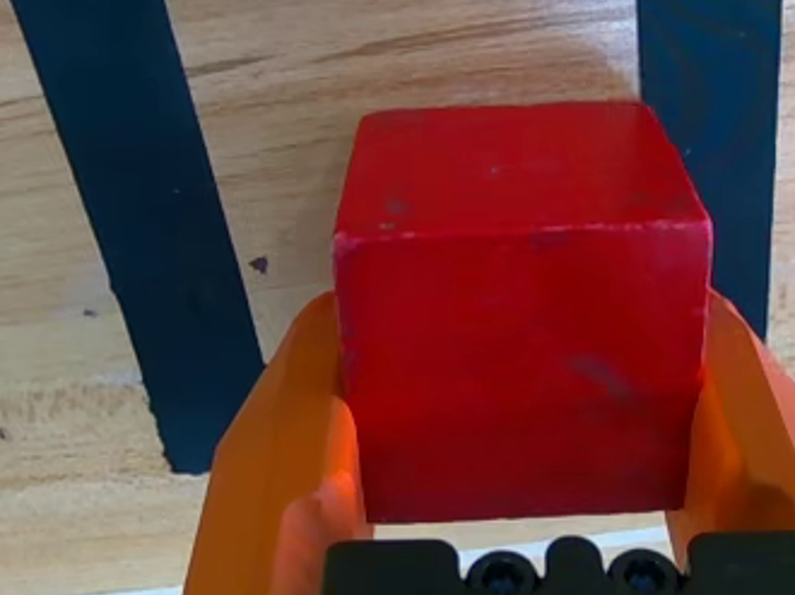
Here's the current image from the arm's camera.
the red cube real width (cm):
4.0
